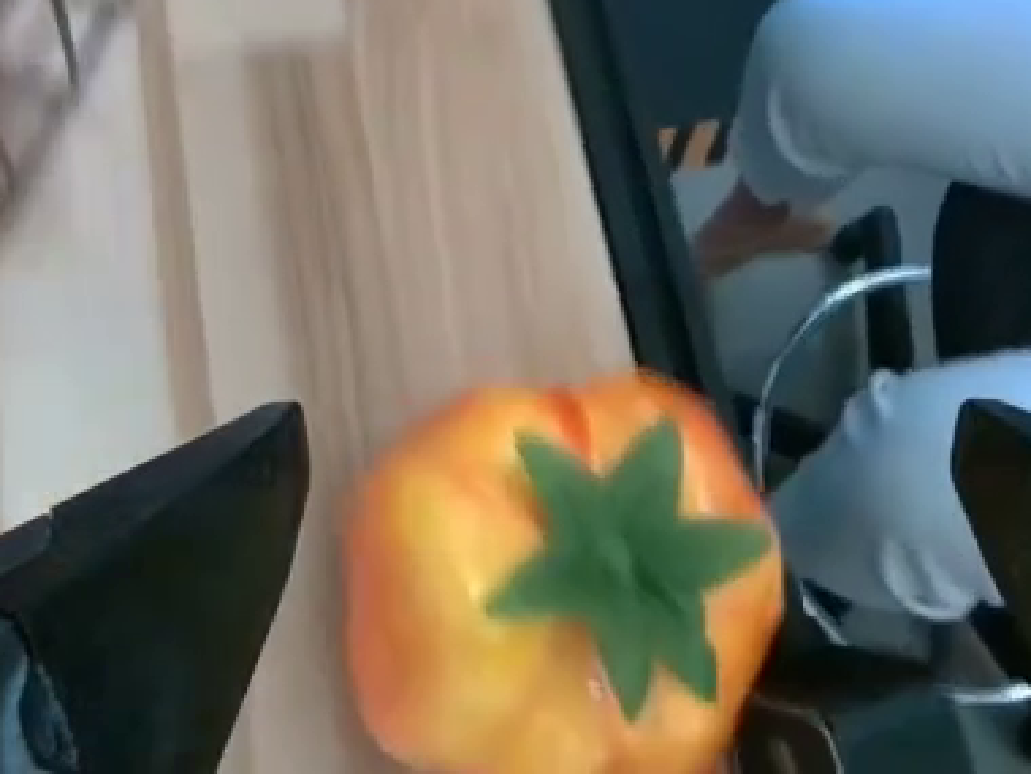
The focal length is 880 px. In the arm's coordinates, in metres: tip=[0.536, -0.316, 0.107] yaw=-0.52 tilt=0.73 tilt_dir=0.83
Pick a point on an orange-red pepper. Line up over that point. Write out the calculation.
Orange-red pepper: pixel (557, 571)
Where the gripper would land: (574, 486)
Error right in the picture ~ -0.003 m
Error up in the picture ~ -0.013 m
Picture right, in the arm's axes = (cos(yaw), sin(yaw)) = (cos(-0.52), sin(-0.52)) = (0.868, -0.497)
Picture up, in the arm's axes = (-sin(yaw), cos(yaw)) = (0.497, 0.868)
Move = error right * picture right + error up * picture up = -0.003 * (0.868, -0.497) + (-0.013) * (0.497, 0.868) = (-0.009, -0.010) m
New position = tip + move = (0.536, -0.316) + (-0.009, -0.010) = (0.527, -0.326) m
Distance to move = sqrt((-0.009)**2 + (-0.010)**2) = 0.013 m
Lined up to begin with (within 0.02 m)? 0.013 < 0.02, so yes
